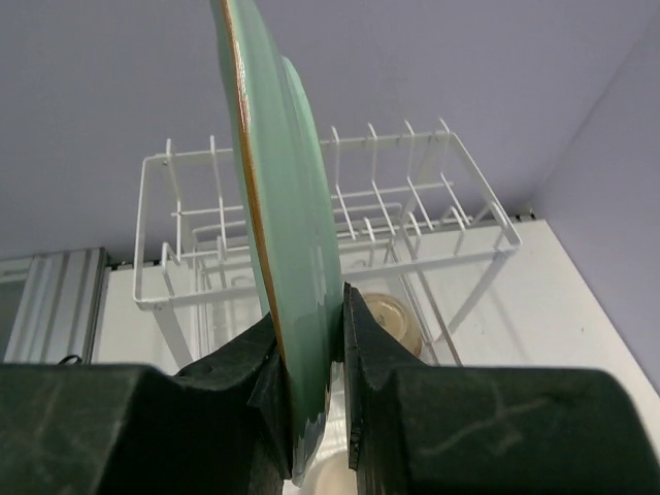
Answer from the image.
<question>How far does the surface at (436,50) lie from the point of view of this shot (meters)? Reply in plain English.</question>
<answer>Seen from the camera, the surface at (436,50) lies at a depth of 0.449 meters.</answer>
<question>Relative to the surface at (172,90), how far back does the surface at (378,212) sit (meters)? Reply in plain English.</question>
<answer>Behind the surface at (172,90), at a greater camera distance, sits the surface at (378,212), by 0.220 meters.</answer>
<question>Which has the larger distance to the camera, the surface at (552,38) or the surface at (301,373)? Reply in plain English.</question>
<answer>Out of the surface at (552,38) and the surface at (301,373), the one further from the camera is the surface at (552,38).</answer>
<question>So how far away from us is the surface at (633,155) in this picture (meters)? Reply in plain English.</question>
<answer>The camera depth at the surface at (633,155) is 0.514 meters.</answer>
